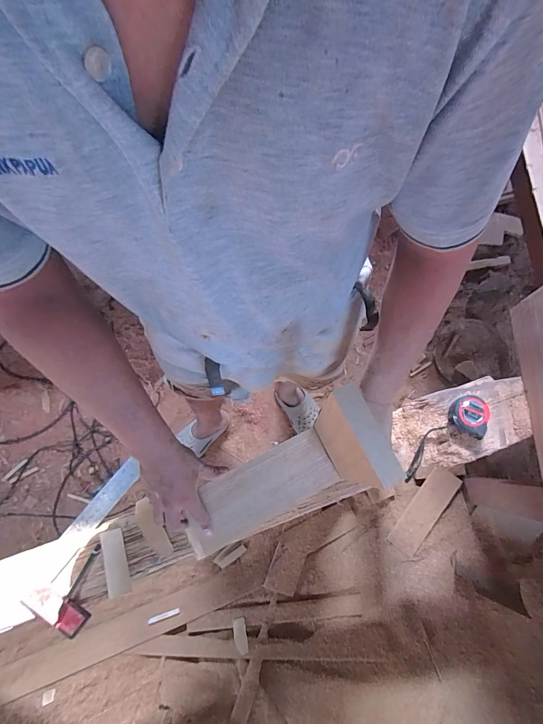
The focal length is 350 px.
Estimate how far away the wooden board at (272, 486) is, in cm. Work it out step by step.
Edge pixels: (186, 533), (329, 458)
Physical size: about 28.6 cm
Size in pixels = sqrt((329 - 186)^2 + (533 - 458)^2) = 161 px
Depth = focal length * physical size / size in pixels = 350 * 28.6 / 161 = 62.2 cm
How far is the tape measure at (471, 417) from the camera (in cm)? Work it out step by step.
Edge pixels: (471, 395), (471, 437)
Physical size: about 7.8 cm
Size in pixels = 437 - 395 = 42 px
Depth = focal length * physical size / size in pixels = 350 * 7.8 / 42 = 65.0 cm
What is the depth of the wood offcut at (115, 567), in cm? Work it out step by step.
Edge pixels: (108, 526), (119, 597)
Physical size: about 12.3 cm
Size in pixels = sqrt((119 - 108)^2 + (597 - 526)^2) = 72 px
Depth = focal length * physical size / size in pixels = 350 * 12.3 / 72 = 59.8 cm
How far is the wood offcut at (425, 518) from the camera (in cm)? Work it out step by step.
Edge pixels: (451, 471), (397, 551)
Physical size: about 35.3 cm
Size in pixels = sqrt((451 - 397)^2 + (551 - 471)^2) = 97 px
Depth = focal length * physical size / size in pixels = 350 * 35.3 / 97 = 127.4 cm
